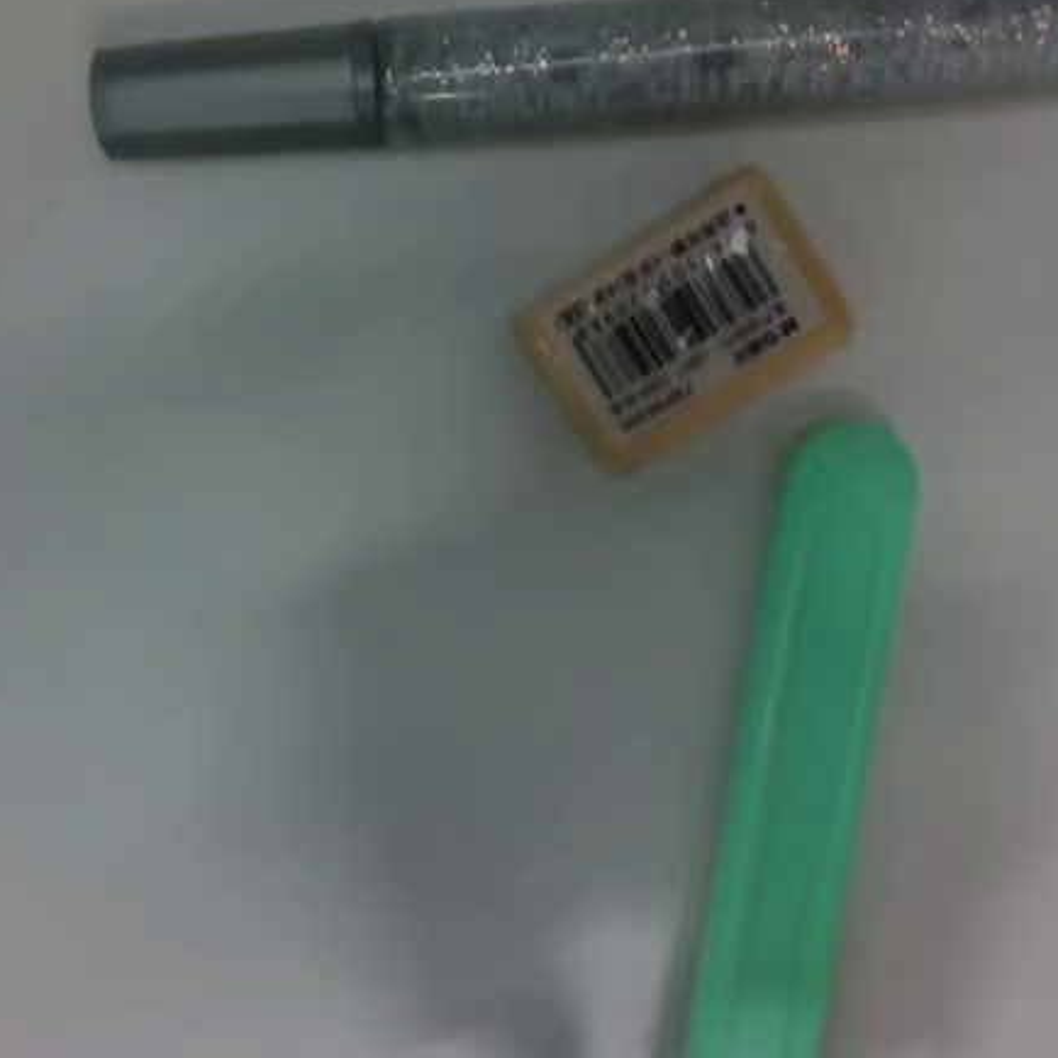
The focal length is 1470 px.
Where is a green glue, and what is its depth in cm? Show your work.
Location: (805, 715)
Endpoints: (738, 731), (872, 753)
Span in pixels = √((872 − 738)² + (753 − 731)²) = 136 px
True span ≈ 1.5 cm
Depth = focal length × true span ÷ span in pixels = 1470 × 1.5 ÷ 136 = 16.2 cm
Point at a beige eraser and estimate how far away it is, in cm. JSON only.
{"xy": [683, 320], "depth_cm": 16.4}
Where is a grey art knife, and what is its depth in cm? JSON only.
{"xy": [610, 62], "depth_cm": 16.1}
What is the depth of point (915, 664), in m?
0.177
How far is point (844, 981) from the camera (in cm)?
18.2
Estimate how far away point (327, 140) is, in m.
0.165
